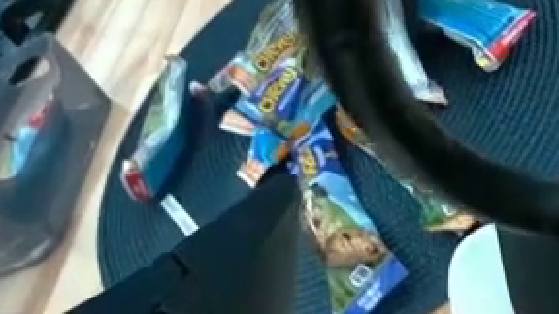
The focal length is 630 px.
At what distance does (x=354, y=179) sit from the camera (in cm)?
35.8

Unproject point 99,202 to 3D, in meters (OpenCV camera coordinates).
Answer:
(-0.138, 0.034, 0.512)

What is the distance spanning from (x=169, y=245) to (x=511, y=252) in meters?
0.347

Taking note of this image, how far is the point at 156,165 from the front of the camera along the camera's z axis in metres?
0.457

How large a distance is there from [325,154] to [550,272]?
0.276m

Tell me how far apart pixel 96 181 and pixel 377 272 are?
0.314 meters

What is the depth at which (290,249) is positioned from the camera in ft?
0.319

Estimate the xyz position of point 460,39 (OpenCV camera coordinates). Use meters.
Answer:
(0.104, -0.067, 0.348)

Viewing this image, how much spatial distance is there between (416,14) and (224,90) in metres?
0.156

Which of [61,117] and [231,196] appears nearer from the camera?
[231,196]

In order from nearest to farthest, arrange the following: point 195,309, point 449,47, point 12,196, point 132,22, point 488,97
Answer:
point 195,309
point 488,97
point 449,47
point 12,196
point 132,22

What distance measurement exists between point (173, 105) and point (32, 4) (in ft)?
1.546

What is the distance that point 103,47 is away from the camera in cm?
70.1

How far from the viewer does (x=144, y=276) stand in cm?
7.2

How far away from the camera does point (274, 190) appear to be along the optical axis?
9.8cm

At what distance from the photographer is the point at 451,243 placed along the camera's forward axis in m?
0.297

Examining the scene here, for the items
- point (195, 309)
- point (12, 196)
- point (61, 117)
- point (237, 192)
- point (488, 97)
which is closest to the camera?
point (195, 309)

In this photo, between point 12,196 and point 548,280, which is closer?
point 548,280

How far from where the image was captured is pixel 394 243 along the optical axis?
12.49 inches

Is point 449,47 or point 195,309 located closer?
point 195,309

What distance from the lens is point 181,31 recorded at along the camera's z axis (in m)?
0.614

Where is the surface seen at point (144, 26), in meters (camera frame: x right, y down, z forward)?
(-0.141, -0.139, 0.673)

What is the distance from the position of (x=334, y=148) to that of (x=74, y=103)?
288 millimetres
